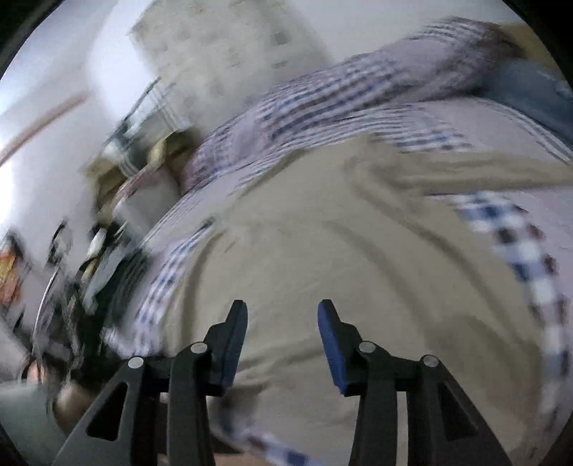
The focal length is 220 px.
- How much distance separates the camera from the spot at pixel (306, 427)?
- 13.4 centimetres
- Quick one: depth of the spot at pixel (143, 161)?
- 142.3 centimetres
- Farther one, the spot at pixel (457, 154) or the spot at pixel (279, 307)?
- the spot at pixel (457, 154)
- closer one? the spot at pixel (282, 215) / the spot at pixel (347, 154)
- the spot at pixel (282, 215)
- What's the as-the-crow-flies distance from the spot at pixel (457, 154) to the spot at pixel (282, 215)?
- 35.2 centimetres
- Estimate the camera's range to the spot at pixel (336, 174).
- 38.9 centimetres
